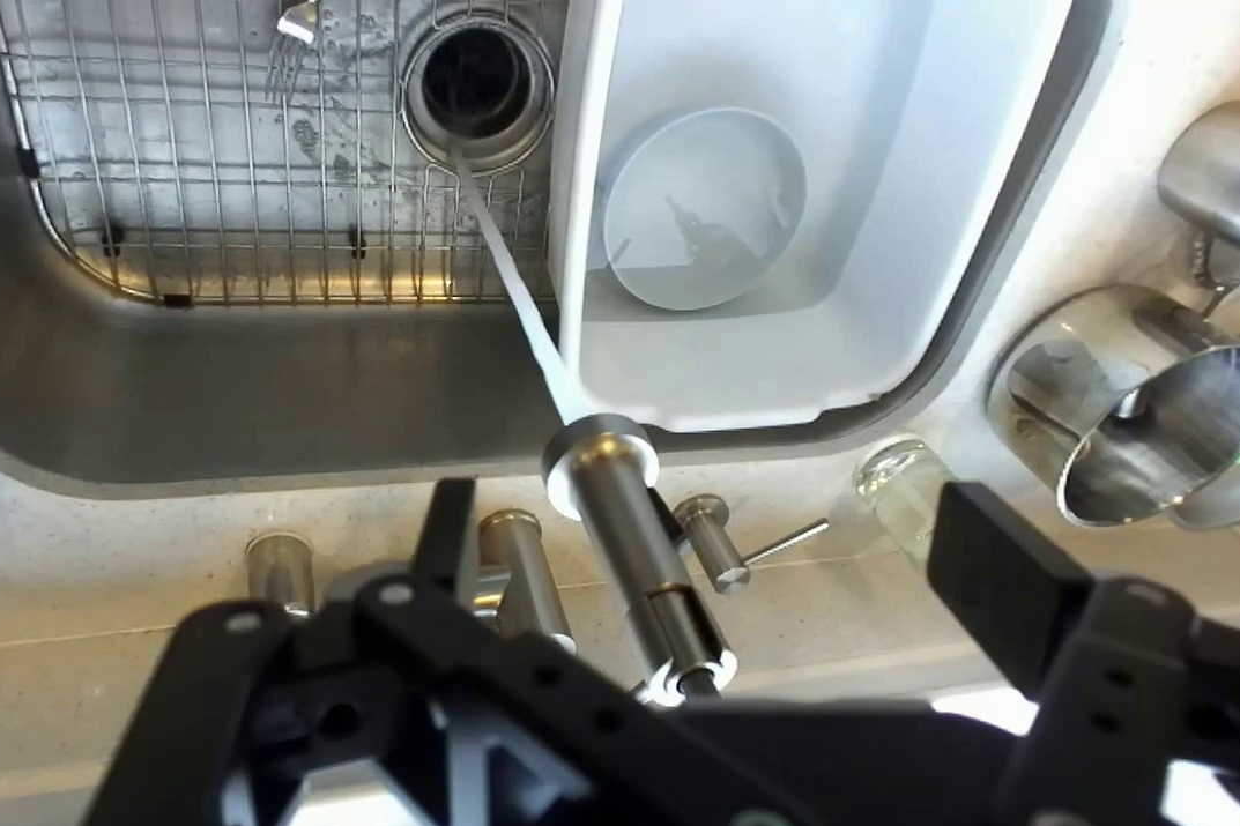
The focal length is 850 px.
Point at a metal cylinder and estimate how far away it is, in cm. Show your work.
Pixel: (1216, 175)
Edges: (1216, 108), (1216, 233)
Span in pixels = 233 - 108 = 125 px
True span ~ 8.3 cm
Depth = focal length * true span / span in pixels = 850 * 8.3 / 125 = 56.4 cm
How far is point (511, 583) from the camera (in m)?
0.595
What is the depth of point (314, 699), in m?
0.111
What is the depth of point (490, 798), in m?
0.101
